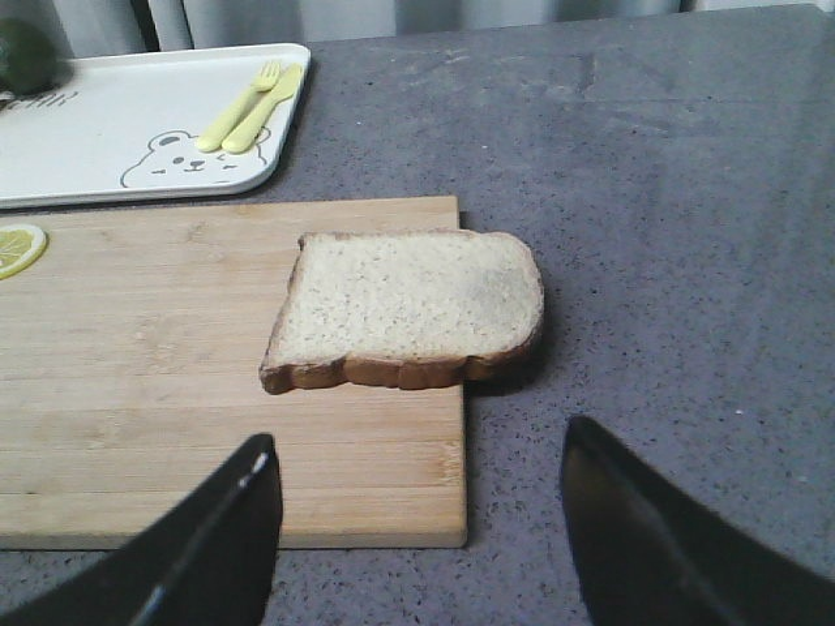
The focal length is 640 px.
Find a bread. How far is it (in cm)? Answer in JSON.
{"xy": [407, 309], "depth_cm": 32.8}
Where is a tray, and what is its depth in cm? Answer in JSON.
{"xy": [108, 137], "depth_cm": 55.9}
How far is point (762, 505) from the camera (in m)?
0.271
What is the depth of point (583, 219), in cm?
42.7
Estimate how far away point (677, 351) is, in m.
0.336
